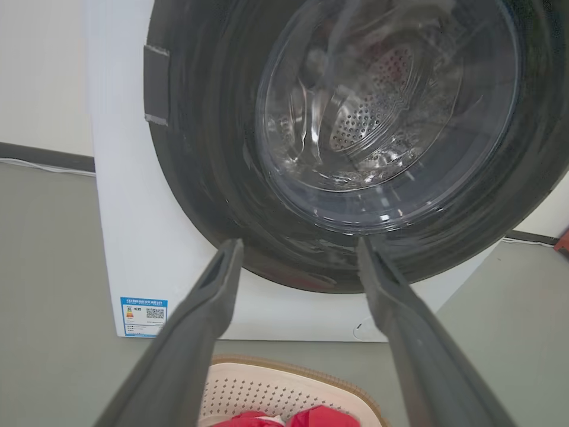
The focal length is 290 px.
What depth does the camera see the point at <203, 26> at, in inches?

About 8.7 in from the camera.

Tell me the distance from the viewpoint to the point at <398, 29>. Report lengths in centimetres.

Close to 27.8 cm.

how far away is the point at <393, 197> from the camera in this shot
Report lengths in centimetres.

Maybe 40.7 cm.

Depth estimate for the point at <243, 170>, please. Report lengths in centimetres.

32.0 cm from the camera.

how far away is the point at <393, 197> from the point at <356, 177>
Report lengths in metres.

0.064 m

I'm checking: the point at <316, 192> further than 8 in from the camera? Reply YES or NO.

YES

